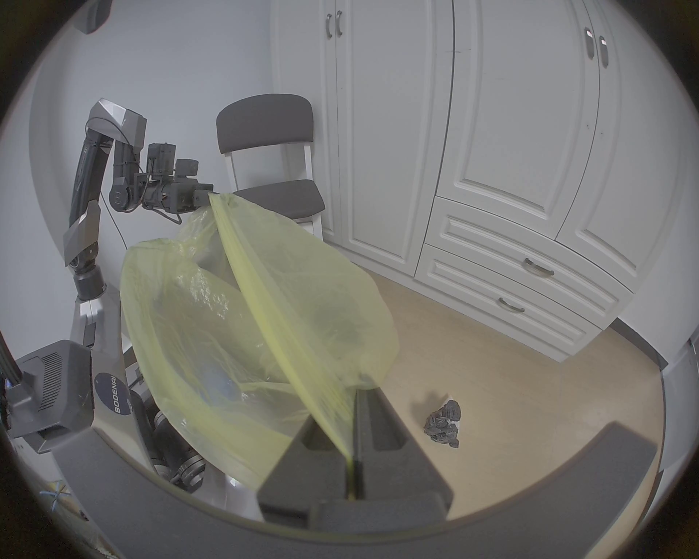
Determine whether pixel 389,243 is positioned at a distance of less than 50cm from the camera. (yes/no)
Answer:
No.
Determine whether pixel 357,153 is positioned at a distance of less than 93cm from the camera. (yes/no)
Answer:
Yes.
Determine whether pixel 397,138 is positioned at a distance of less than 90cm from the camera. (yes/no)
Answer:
Yes.
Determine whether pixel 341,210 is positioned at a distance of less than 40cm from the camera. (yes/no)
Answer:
No.
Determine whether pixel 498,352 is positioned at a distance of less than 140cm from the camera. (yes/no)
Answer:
Yes.
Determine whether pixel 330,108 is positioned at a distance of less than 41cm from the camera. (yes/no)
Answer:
No.
